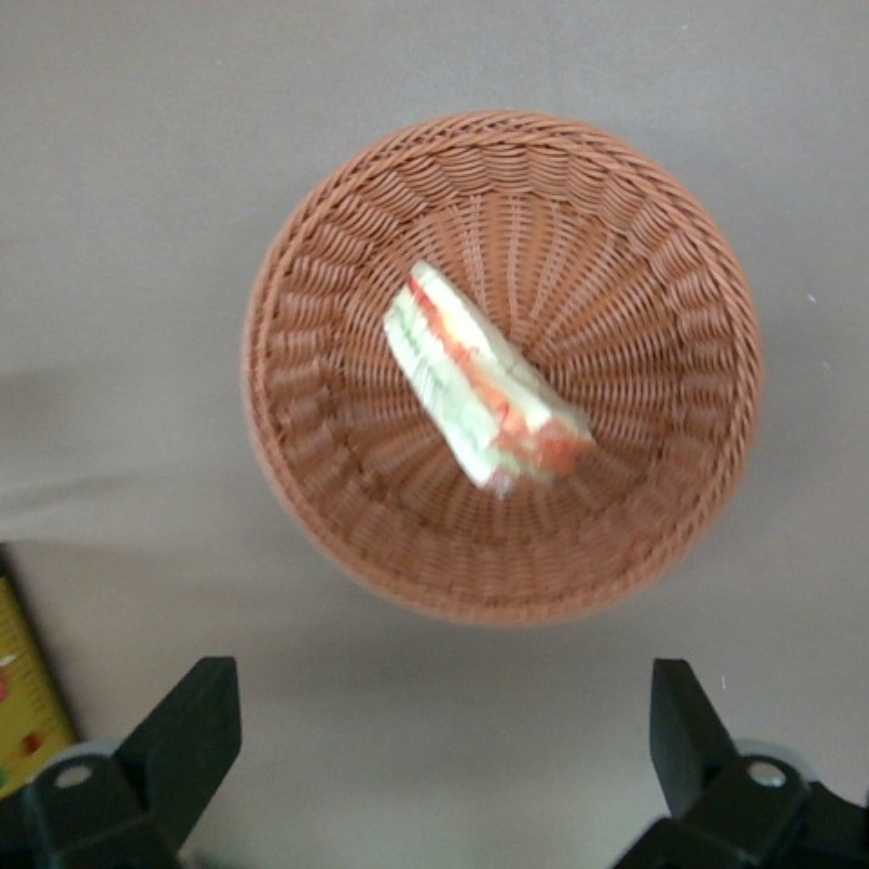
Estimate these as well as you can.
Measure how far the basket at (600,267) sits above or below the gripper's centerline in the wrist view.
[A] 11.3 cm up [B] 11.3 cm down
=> A
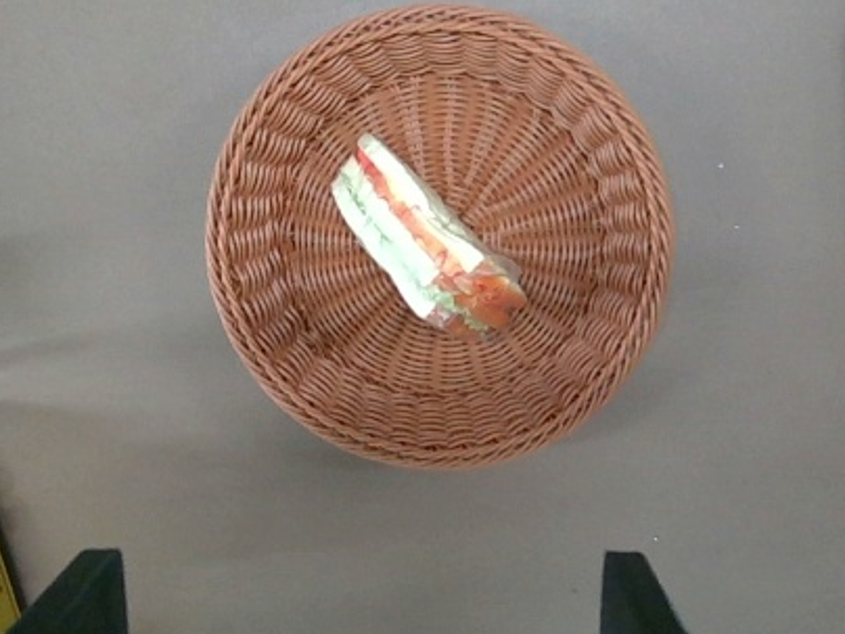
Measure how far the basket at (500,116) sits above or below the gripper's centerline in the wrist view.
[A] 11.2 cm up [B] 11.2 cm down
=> A
